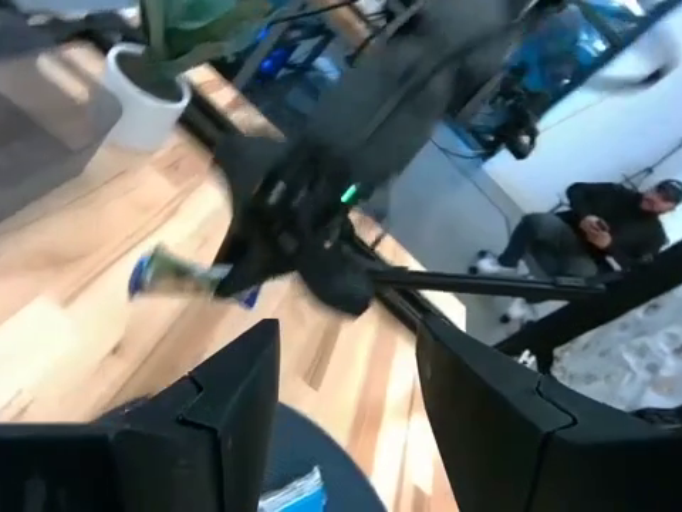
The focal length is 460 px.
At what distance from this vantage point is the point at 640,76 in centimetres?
382.9

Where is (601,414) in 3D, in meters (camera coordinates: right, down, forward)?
(0.035, 0.022, 0.065)

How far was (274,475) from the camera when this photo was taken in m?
0.40

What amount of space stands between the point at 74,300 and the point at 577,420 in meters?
0.40

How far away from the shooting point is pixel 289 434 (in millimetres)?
436

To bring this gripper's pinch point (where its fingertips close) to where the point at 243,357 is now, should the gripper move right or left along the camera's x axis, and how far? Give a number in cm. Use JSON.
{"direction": "left", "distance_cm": 2.0}

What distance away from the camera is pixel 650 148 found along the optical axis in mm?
3951

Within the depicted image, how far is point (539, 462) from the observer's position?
0.06m

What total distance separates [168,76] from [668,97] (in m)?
4.44

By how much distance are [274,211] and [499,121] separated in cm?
177.7

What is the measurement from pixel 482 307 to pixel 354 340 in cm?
261.4

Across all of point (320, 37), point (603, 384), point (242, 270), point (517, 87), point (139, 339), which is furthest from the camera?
point (320, 37)

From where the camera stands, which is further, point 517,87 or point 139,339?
point 517,87

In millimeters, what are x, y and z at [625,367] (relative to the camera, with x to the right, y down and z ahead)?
(1452, 572, 2434)

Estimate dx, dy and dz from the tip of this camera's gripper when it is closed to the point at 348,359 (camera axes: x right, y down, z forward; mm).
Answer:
(6, 106, 454)

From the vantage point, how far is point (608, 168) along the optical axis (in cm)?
410.2

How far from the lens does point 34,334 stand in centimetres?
33.1

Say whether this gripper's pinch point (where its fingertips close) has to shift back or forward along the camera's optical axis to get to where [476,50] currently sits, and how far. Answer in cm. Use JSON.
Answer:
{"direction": "forward", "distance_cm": 19.6}

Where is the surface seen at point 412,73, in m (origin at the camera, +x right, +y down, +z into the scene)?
(0.039, -0.101, 0.259)

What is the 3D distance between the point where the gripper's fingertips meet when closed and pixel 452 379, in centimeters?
3.0

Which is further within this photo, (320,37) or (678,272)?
(320,37)

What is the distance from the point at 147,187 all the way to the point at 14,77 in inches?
6.34

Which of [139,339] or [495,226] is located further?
[495,226]

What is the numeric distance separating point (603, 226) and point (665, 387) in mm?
1076

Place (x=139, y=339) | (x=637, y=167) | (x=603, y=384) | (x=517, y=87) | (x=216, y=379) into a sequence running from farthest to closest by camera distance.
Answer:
(x=637, y=167), (x=603, y=384), (x=517, y=87), (x=139, y=339), (x=216, y=379)

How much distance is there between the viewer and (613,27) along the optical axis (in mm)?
3780

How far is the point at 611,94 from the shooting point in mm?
3931
